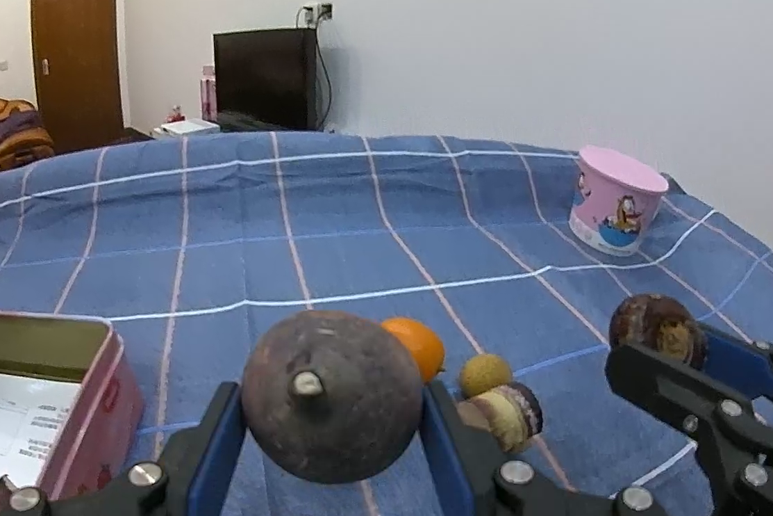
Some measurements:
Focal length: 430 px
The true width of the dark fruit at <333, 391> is 4.6 centimeters.
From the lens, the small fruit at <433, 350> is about 20.4 centimeters away.
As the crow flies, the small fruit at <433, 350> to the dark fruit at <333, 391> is 12.1 centimeters.
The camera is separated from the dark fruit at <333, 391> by 9.4 centimeters.
